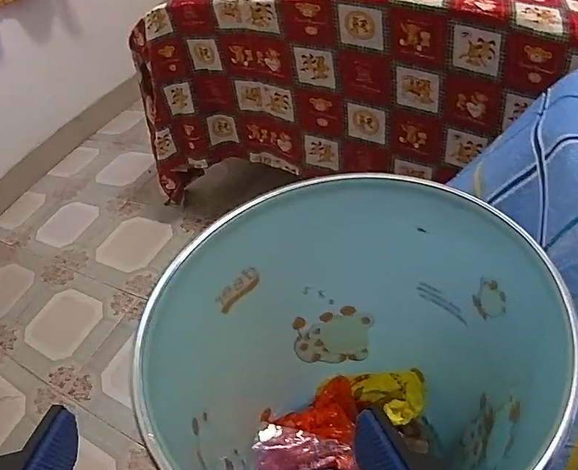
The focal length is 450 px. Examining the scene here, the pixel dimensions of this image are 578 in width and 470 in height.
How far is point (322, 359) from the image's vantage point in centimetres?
38.1

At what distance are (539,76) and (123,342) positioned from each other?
3.206 ft

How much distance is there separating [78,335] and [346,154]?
732 mm

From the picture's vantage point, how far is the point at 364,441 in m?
0.10

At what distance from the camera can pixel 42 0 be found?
1359 mm

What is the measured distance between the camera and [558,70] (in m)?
0.59

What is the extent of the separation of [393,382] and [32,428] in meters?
0.82

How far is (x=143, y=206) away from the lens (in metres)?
1.30

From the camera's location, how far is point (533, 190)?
311 mm

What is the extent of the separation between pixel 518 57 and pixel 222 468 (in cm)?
69.3

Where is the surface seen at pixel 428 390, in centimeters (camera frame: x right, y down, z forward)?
(11.9, 12.4, 34.9)

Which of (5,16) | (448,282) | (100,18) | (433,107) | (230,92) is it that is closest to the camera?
(448,282)

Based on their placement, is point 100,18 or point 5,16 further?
point 100,18

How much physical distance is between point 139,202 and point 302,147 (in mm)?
607

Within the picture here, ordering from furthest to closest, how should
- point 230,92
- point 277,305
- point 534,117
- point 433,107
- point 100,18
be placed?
point 100,18 → point 230,92 → point 433,107 → point 534,117 → point 277,305

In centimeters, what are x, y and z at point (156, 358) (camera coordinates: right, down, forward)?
(-6.5, 6.1, 21.2)

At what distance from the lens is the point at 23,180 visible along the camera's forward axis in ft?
4.87

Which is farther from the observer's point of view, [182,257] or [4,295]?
[4,295]

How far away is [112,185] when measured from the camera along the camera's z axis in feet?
4.66

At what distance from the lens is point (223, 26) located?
83.1 centimetres

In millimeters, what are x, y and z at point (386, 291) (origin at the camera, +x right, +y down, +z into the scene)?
(73, 40, 331)

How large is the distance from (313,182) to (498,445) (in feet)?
0.65

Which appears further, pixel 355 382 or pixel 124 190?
pixel 124 190
